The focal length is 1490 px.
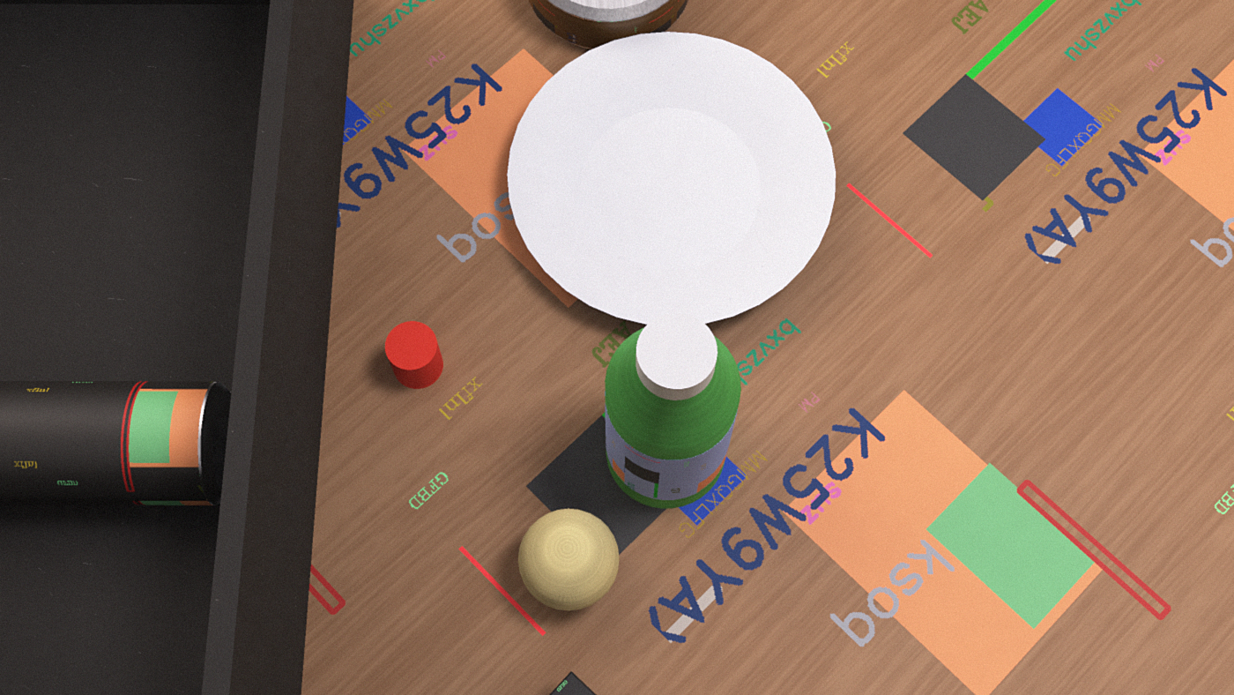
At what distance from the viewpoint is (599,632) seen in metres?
0.642

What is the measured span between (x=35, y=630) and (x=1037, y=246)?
0.484m

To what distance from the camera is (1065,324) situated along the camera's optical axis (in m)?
0.693

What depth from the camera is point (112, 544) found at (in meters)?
0.652

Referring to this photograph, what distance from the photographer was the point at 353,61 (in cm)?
74.2

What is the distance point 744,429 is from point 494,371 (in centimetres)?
11.7

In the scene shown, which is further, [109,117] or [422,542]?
[109,117]

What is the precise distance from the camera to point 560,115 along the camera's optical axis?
0.716 m

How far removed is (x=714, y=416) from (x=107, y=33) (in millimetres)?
384

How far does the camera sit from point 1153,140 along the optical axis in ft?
2.384

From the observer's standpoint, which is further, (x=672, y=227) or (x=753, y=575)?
(x=672, y=227)

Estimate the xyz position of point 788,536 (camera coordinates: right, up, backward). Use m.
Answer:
(0.076, -0.083, -0.657)

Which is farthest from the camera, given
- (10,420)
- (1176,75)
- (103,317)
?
(1176,75)

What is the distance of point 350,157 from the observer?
2.372ft

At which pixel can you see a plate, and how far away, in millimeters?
(671, 177), 715 millimeters

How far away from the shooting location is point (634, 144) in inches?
28.39

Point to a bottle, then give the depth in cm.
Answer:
(670,411), 56.5 cm

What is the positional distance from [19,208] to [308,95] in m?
0.170

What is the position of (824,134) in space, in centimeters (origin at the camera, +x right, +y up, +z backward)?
(9.9, 10.1, -70.7)
